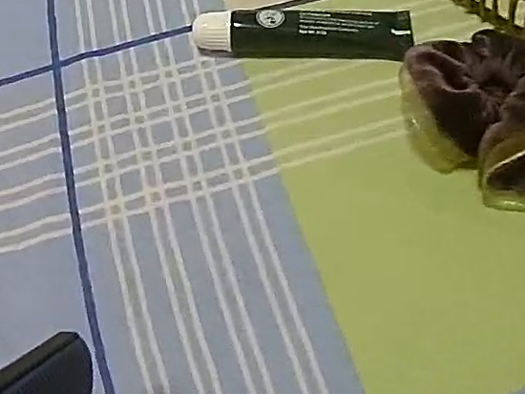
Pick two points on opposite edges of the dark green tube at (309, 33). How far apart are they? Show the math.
Real size ≈ 8.3 cm
Endpoints: (191, 32), (412, 34)
Size in the image = √((412 − 191)² + (34 − 32)²) = 221 px
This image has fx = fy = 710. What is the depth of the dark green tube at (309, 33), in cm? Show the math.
Depth = focal length × real size / size in the image = 710 × 8.3 / 221 = 26.7 cm
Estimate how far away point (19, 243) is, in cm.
22.6
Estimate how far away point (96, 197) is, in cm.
23.5
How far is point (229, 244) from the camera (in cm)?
22.5
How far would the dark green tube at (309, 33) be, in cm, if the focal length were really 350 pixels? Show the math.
Depth = focal length × real size / size in the image = 350 × 8.3 / 221 = 13.1 cm
